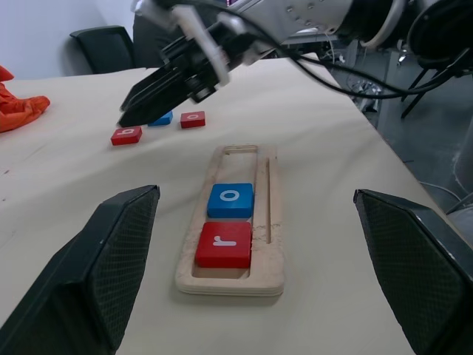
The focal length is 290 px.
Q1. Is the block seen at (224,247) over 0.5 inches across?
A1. yes

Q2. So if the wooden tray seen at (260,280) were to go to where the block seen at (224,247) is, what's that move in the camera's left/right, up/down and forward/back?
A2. left: 0.8 inches, then up: 0.6 inches, then forward: 0.6 inches

